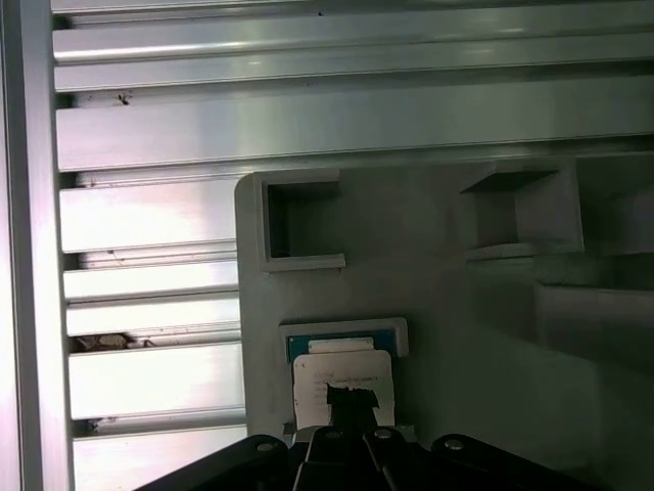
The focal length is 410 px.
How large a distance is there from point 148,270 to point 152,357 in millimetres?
42

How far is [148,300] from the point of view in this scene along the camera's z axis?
0.640 feet

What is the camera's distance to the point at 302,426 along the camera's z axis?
0.171m

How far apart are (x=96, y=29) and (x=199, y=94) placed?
0.062 metres

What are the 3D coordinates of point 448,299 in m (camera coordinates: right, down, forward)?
(0.058, 0.023, 0.192)

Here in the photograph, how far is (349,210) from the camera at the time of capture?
193mm

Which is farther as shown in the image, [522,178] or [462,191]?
[462,191]

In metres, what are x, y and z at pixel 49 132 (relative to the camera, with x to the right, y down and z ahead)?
(-0.135, -0.058, 0.196)

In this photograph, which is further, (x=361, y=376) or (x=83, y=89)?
(x=83, y=89)

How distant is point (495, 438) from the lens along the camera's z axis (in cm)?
19.2

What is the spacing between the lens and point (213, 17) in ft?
0.664

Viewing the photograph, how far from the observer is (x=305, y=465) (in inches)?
3.87

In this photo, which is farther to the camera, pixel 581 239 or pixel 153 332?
pixel 153 332

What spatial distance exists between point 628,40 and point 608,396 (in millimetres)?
181

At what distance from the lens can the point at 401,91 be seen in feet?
0.665

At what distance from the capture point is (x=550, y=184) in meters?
0.166

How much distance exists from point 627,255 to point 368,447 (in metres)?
0.169

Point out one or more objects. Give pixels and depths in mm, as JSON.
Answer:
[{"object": "cpu", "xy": [315, 374], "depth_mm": 175}]
